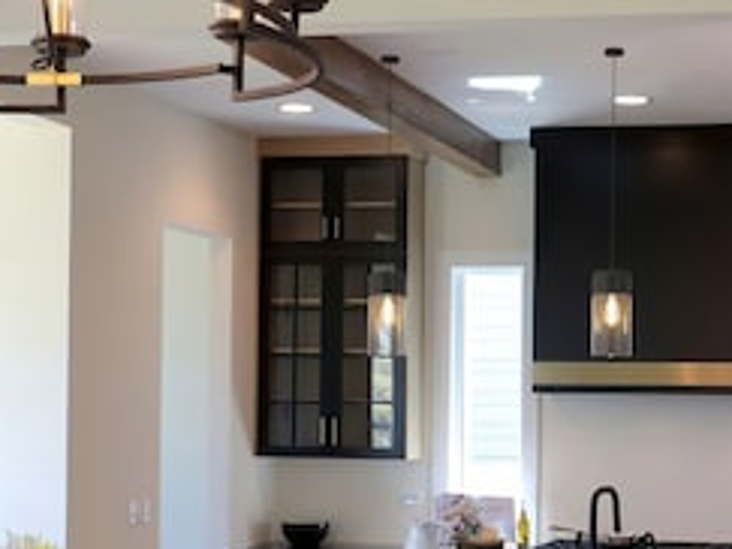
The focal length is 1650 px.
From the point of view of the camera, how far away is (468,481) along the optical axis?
26.9 feet

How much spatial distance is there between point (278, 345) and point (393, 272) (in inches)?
59.8

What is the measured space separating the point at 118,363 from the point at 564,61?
6.98ft

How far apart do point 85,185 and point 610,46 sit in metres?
2.07

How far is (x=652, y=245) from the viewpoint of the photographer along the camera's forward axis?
760 centimetres

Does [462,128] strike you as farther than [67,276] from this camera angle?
Yes

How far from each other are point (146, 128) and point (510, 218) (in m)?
2.04

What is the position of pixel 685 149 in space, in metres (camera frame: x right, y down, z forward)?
(1.47, -0.58, 7.58)

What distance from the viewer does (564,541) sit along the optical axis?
7753 mm

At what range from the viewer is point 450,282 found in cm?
833

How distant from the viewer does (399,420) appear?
8061 millimetres

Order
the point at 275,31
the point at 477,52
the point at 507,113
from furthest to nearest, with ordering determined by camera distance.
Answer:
1. the point at 507,113
2. the point at 477,52
3. the point at 275,31

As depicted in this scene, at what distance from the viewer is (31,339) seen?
6.41 m

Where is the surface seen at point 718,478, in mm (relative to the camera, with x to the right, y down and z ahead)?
(1696, 977, 7792)

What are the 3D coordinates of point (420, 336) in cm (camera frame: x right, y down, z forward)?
(27, 31, 829)

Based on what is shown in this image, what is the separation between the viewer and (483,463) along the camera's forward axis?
821cm

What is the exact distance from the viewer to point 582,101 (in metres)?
7.09

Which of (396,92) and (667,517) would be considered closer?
(396,92)

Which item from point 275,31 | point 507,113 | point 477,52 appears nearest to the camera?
point 275,31

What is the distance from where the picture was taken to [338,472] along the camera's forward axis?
830 centimetres

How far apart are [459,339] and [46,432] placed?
2.59 metres

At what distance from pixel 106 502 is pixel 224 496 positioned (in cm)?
144
